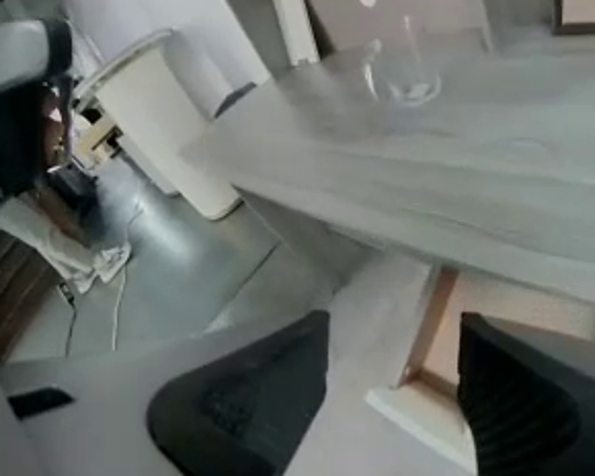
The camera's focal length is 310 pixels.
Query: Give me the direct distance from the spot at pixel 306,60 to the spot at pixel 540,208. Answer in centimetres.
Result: 77.4
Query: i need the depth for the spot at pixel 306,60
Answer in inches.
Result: 30.3
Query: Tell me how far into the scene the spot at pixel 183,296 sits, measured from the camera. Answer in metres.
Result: 1.239
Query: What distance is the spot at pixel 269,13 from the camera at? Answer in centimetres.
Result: 74.0
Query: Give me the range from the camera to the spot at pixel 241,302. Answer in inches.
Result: 42.4
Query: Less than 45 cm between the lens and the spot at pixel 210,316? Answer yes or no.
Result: No.
